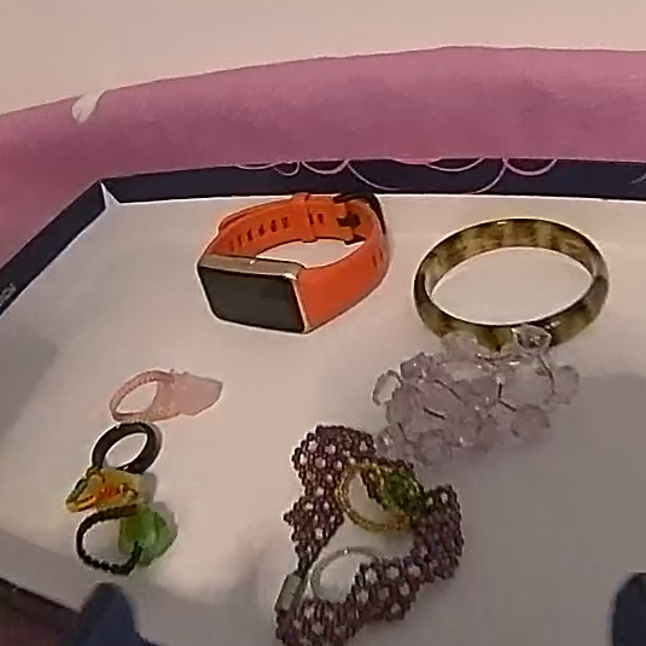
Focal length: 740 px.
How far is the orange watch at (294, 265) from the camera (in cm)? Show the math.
Physical size: about 6.5 cm
Edges: (202, 285), (388, 245)
Size in pixels = sqrt((388 - 202)^2 + (285 - 245)^2) = 190 px
Depth = focal length * physical size / size in pixels = 740 * 6.5 / 190 = 25.3 cm
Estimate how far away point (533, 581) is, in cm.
16.2
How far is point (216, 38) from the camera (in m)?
0.347
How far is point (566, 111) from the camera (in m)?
0.281
